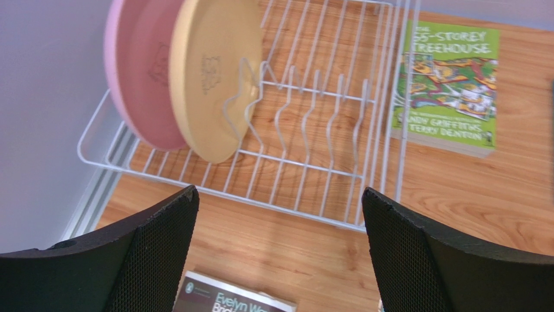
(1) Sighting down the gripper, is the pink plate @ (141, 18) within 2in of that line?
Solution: No.
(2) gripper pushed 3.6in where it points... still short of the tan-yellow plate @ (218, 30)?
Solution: Yes.
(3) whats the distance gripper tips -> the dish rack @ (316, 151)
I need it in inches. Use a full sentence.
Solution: Right now, the dish rack is 9.6in from the gripper tips.
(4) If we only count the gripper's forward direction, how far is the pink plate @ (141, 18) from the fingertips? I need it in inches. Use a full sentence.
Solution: Looking down the gripper's axis, the fingertips are behind the pink plate @ (141, 18) by 6.4in.
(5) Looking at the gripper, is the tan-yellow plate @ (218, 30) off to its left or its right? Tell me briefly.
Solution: The tan-yellow plate @ (218, 30) is positioned to the gripper's left.
